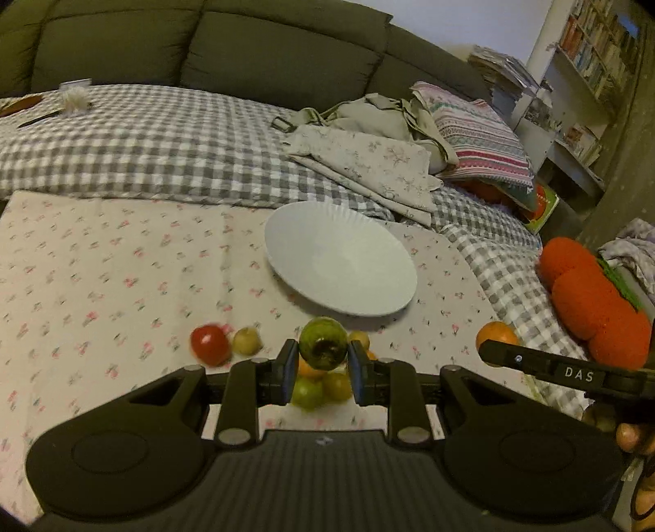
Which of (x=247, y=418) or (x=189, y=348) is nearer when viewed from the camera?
(x=247, y=418)

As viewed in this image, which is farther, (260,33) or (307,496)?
(260,33)

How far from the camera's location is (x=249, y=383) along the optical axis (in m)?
0.088

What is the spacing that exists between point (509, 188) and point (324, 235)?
1.954 feet

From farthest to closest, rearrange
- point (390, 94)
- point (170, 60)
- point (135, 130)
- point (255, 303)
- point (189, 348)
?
point (390, 94) → point (170, 60) → point (135, 130) → point (255, 303) → point (189, 348)

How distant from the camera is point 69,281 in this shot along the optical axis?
0.864ft

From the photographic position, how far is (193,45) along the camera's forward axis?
66.9 centimetres

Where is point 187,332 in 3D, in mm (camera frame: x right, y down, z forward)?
(-137, 59, 283)

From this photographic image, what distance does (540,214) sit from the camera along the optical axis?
75.0cm

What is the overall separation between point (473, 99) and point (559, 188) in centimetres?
112.9

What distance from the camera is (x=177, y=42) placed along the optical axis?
63.7 cm

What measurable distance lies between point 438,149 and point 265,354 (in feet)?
2.020

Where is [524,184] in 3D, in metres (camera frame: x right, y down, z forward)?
(0.538, -0.241, 0.661)

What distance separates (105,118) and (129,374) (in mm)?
497

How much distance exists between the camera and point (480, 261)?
19.77 inches

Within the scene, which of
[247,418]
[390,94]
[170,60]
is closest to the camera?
[247,418]

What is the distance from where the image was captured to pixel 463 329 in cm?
41.1

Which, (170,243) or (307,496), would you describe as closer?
(307,496)

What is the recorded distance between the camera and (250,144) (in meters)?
0.505

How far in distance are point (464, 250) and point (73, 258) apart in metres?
0.625

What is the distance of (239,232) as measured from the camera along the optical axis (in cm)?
41.7

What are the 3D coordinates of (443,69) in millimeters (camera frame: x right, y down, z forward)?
(449, -771, 890)

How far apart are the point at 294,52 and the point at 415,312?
819 millimetres
